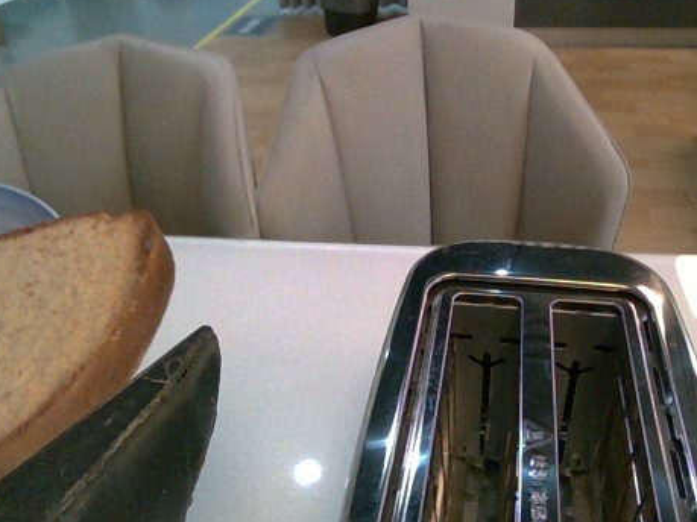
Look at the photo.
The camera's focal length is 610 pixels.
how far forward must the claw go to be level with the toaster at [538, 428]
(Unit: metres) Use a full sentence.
The approach-axis offset between the TCP and the toaster at [538, 428] is 0.105 m.

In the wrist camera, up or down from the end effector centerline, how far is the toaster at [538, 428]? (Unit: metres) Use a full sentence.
To bring the jaws onto the toaster at [538, 428] vertically in the wrist view, the gripper should travel 0.142 m down.

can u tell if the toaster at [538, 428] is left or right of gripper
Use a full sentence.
Relative to the gripper, the toaster at [538, 428] is on the right.

